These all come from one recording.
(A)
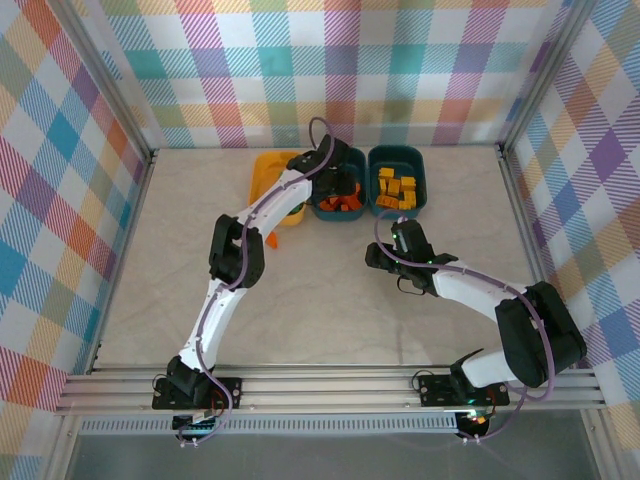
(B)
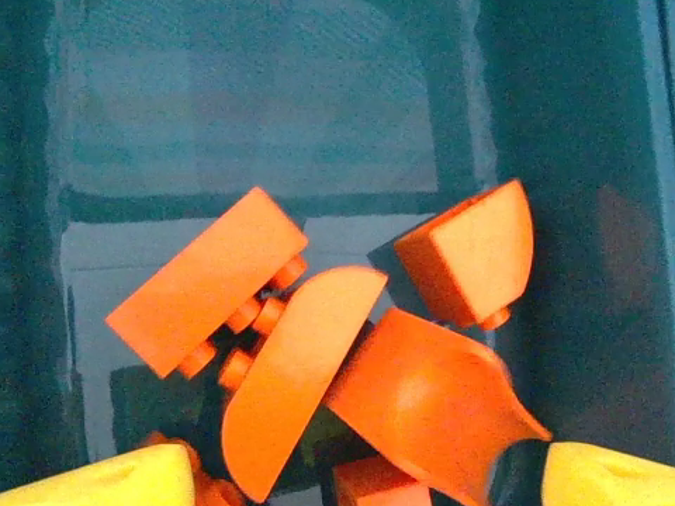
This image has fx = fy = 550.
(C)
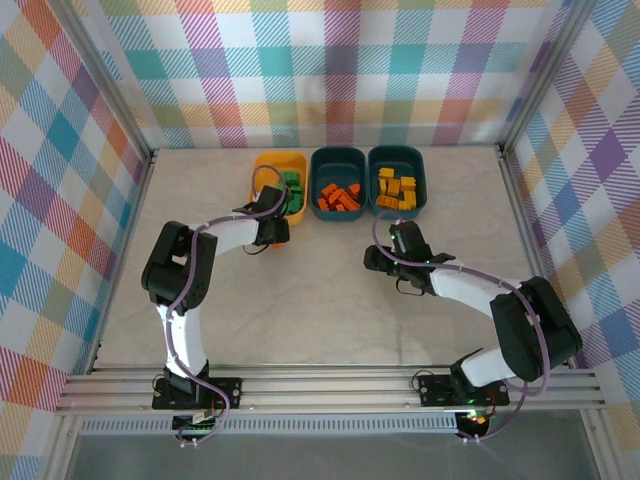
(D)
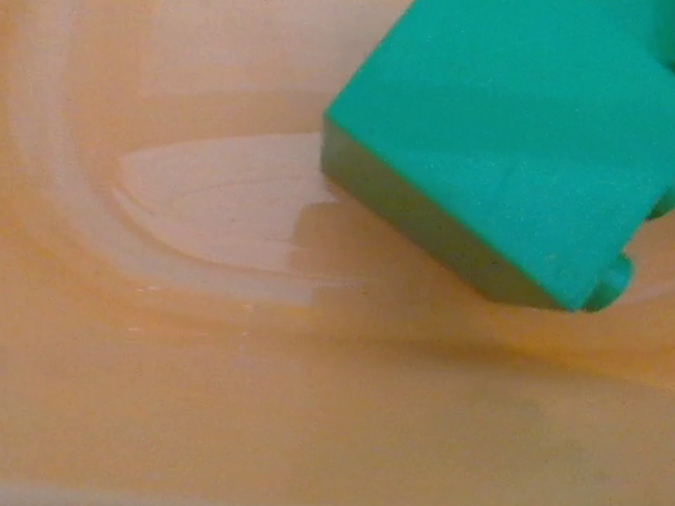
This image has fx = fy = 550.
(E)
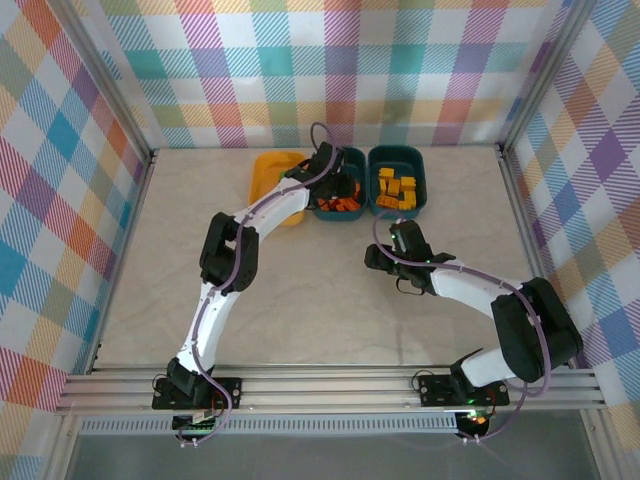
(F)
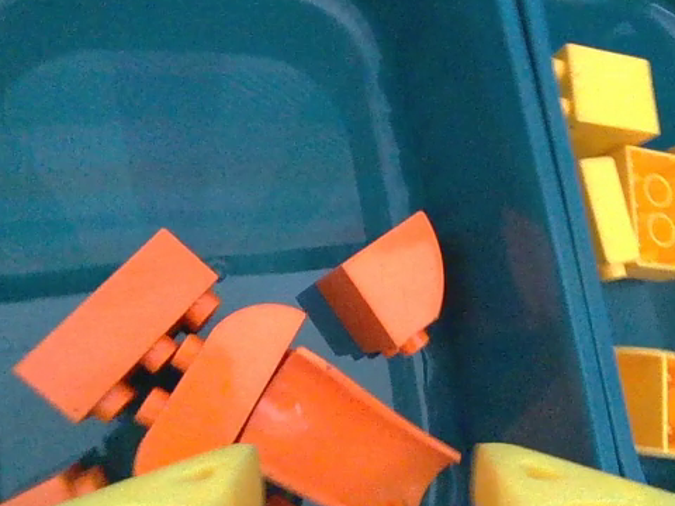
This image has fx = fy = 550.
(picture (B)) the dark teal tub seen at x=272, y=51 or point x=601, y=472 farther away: the dark teal tub seen at x=272, y=51
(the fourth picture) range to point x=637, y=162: 64 mm
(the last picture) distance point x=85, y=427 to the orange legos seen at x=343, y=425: 73 mm
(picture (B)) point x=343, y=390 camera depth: 132 mm
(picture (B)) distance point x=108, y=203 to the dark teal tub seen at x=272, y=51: 68 mm
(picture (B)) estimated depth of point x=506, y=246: 153 mm
